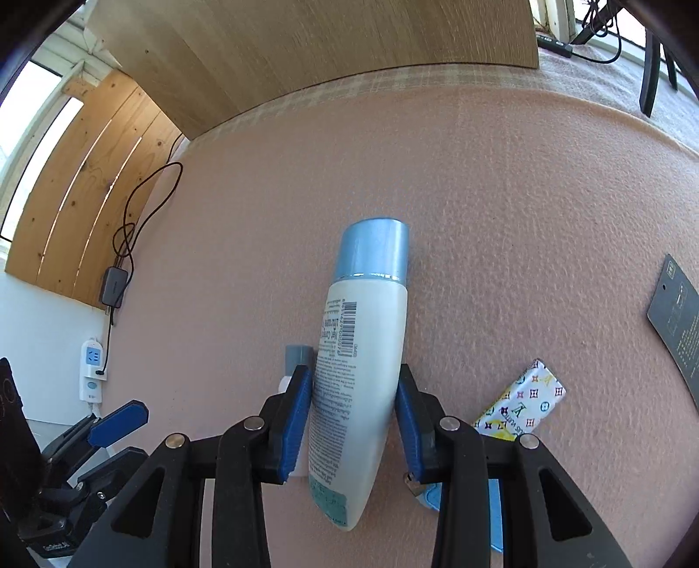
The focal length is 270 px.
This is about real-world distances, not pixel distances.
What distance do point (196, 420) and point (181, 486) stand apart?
6.50 inches

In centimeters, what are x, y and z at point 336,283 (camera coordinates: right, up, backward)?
(-0.6, 0.9, -11.4)

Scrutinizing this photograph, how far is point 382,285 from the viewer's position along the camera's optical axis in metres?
0.104

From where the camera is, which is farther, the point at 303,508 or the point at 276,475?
the point at 303,508

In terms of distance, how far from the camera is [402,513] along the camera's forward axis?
10.4 cm

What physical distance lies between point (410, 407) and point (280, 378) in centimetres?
9.3

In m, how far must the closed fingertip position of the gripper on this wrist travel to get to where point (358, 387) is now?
0.033

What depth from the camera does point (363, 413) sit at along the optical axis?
96mm

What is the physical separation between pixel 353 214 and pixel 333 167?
5.0cm

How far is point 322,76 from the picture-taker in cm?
22.0

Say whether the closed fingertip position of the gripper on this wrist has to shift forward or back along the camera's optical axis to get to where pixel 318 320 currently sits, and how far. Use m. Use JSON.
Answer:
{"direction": "forward", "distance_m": 0.023}

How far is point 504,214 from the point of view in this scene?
0.391 ft

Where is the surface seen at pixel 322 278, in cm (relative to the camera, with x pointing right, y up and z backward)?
(-1.7, 1.5, -15.9)

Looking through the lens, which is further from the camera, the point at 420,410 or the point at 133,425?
the point at 133,425

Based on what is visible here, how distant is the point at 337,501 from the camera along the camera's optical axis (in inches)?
3.58

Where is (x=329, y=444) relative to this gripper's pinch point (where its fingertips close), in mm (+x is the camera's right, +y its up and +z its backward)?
(-10, -20, 32)

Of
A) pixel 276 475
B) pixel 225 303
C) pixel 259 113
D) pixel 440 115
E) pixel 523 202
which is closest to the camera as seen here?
pixel 276 475

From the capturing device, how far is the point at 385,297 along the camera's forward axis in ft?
0.340

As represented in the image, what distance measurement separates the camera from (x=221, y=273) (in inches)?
8.12

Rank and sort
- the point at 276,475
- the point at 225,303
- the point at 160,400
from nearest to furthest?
the point at 276,475
the point at 225,303
the point at 160,400

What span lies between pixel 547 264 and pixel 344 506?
0.470 feet

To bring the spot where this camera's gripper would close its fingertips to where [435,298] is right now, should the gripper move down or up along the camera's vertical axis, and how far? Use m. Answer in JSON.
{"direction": "up", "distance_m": 0.039}

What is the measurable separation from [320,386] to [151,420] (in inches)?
10.08

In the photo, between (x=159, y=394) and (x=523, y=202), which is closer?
(x=523, y=202)

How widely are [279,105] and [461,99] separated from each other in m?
0.220

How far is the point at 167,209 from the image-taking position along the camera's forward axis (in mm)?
318

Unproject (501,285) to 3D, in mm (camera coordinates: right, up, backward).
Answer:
(71, 9, -114)
